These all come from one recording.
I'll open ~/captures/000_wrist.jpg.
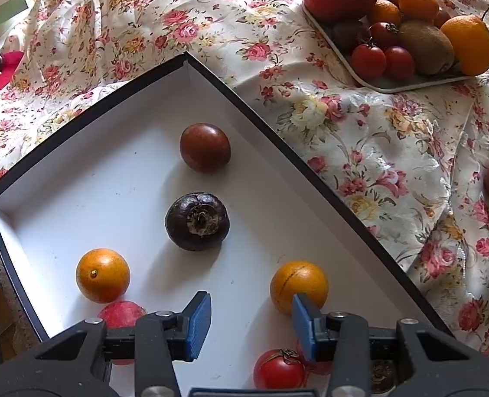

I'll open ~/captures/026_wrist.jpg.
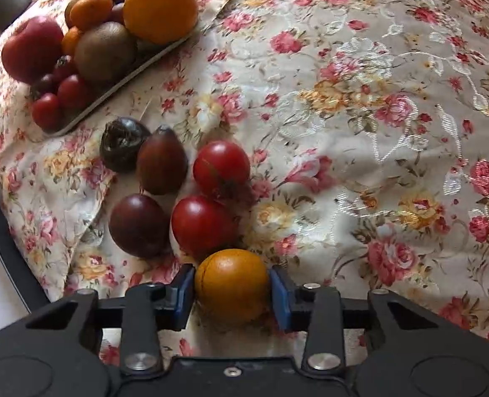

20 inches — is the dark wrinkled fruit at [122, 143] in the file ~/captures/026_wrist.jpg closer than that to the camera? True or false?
True

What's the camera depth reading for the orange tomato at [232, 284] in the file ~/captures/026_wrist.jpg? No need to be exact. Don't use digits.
Five inches

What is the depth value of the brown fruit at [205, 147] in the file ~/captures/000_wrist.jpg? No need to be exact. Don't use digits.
Nine inches

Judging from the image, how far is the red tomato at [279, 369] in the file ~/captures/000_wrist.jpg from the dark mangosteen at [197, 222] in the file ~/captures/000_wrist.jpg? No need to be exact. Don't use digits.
Four inches

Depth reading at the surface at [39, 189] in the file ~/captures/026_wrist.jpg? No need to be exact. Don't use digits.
Nine inches

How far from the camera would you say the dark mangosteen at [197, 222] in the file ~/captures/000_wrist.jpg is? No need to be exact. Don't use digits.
Eight inches

